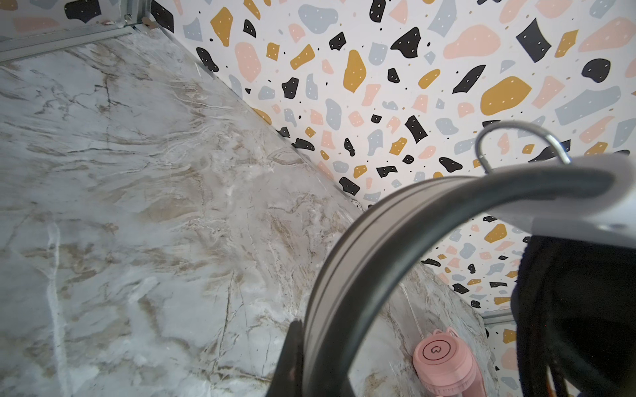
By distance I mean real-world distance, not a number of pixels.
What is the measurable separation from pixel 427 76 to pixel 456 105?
0.07m

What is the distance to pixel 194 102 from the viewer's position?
38.2 centimetres

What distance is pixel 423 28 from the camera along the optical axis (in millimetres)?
344

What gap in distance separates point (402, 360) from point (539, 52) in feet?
1.71

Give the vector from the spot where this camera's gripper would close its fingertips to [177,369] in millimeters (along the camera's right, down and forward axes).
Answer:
(-137, 100, 130)

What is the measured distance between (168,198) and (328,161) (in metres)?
0.35

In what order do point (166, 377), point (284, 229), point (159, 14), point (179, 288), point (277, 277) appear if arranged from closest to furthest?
point (166, 377)
point (179, 288)
point (277, 277)
point (284, 229)
point (159, 14)

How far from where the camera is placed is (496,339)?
0.72m

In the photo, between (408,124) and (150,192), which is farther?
(408,124)

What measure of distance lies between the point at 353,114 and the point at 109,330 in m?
0.47

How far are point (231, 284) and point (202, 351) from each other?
0.241 ft

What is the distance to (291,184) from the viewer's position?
1.448 feet

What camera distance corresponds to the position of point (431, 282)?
2.040 ft

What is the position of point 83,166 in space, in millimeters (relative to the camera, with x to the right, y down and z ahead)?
(-256, -44, 248)

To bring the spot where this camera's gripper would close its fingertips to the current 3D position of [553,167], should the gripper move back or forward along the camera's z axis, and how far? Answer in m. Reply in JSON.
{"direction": "back", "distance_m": 0.038}

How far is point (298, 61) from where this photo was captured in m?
0.41

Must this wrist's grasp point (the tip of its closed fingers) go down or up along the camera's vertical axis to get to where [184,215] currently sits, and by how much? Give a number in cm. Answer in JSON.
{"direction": "up", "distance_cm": 4.2}

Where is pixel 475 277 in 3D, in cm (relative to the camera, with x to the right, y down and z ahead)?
(48.6, 19.1, 66.6)

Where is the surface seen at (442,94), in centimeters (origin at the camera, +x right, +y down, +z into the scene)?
(22.8, -18.9, 39.4)

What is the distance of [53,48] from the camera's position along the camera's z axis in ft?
0.94

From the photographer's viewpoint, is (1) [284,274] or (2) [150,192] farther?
(1) [284,274]

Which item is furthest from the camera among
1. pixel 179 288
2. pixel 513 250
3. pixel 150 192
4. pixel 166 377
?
pixel 513 250

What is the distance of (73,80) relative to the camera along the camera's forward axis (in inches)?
11.03

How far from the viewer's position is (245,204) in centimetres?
35.6

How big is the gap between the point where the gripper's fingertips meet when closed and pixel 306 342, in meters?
0.03

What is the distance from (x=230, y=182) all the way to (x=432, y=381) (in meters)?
0.46
